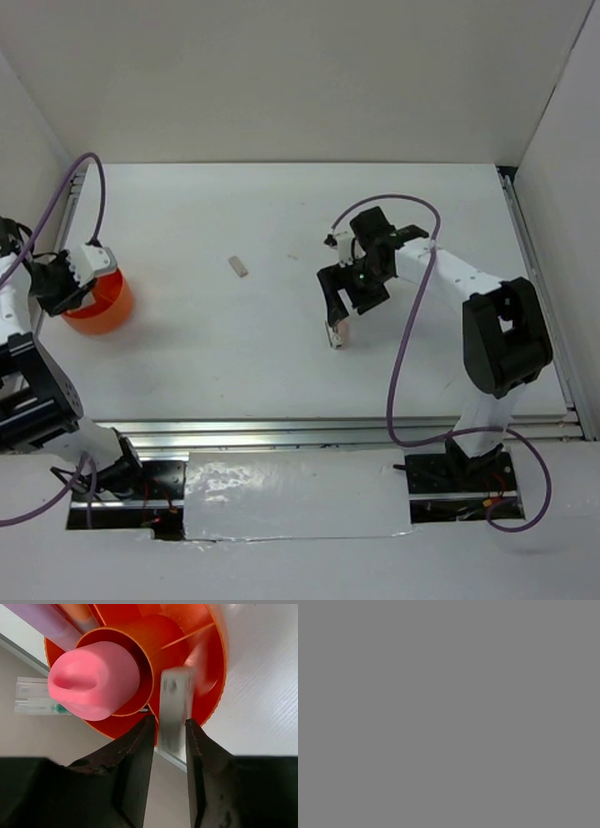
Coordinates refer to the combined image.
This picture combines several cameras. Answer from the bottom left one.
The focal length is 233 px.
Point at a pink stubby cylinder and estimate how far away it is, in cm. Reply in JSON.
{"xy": [93, 685], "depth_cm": 11.8}
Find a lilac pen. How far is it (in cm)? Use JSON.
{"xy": [31, 605], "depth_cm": 14.1}
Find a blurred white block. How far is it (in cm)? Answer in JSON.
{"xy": [176, 700], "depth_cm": 14.4}
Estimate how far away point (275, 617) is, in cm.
22.3
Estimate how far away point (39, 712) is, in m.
0.187
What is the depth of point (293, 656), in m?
0.232
